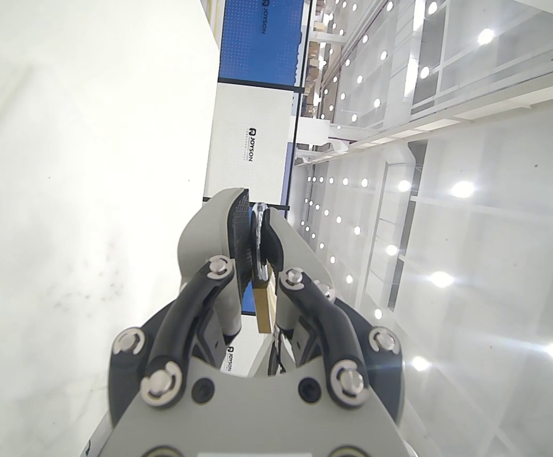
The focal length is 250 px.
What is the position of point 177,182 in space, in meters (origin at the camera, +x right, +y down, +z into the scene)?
(-0.175, -0.081, 0.434)

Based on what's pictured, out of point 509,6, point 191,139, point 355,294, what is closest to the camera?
point 191,139

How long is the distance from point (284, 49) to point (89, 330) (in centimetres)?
323.3

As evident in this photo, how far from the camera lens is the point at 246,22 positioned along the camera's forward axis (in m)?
2.589

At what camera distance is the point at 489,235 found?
3611mm

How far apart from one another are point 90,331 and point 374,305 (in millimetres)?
6271

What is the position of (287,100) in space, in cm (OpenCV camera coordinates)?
(12.9, -145.6, 280.5)

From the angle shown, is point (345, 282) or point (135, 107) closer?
point (135, 107)

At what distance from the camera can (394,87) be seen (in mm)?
4970

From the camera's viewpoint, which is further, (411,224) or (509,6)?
(411,224)

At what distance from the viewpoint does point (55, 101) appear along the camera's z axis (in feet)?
0.486

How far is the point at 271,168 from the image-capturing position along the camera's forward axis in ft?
9.667

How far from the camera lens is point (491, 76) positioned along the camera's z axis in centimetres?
337.2

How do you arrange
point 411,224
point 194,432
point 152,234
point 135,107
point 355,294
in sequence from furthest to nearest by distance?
point 355,294, point 411,224, point 152,234, point 135,107, point 194,432

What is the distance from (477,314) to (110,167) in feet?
15.828

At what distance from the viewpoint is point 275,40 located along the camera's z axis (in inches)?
104.44

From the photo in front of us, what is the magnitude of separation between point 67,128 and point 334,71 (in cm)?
809.7

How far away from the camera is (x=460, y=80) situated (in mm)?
3803

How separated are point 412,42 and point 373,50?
4.723 ft

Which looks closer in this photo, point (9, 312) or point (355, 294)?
point (9, 312)

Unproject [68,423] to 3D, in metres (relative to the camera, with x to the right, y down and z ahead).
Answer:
(-0.201, 0.190, 0.225)

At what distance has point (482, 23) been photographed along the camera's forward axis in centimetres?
337.1

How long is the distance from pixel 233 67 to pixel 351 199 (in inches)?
189.94
